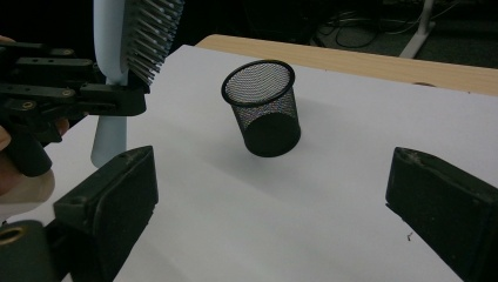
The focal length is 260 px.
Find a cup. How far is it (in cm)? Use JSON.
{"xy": [264, 106], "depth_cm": 28.3}
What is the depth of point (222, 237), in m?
0.288
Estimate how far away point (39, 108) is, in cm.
16.2
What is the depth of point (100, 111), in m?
0.179
